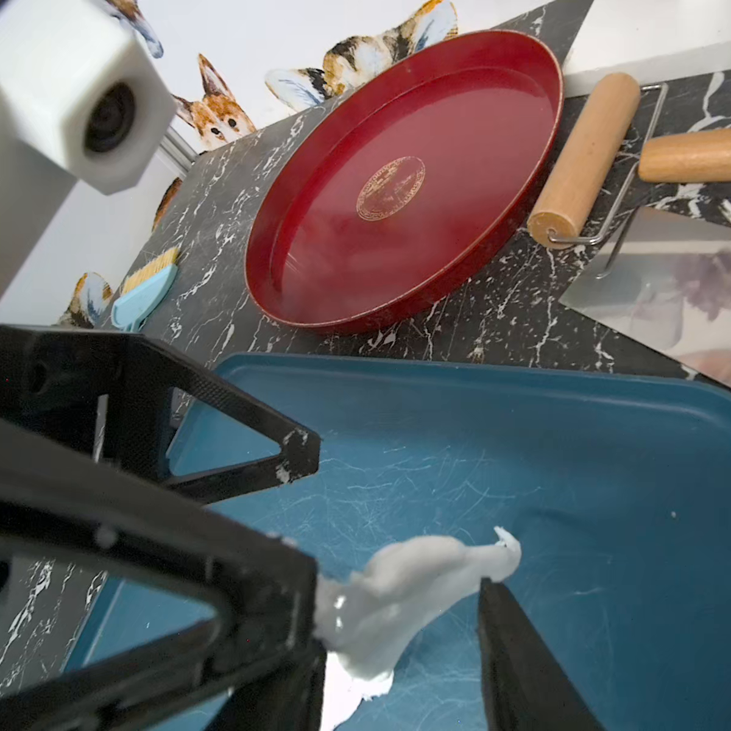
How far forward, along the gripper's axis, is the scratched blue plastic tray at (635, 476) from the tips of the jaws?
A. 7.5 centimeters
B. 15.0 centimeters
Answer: A
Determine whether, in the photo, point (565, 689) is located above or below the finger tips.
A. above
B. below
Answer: B
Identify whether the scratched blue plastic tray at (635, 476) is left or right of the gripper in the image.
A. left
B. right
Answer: B
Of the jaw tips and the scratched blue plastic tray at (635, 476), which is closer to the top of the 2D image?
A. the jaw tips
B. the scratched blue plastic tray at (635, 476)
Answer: B
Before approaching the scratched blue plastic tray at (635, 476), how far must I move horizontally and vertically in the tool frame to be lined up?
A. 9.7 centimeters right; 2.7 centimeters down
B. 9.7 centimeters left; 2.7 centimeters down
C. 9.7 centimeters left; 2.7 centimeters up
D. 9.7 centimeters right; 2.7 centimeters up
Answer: A
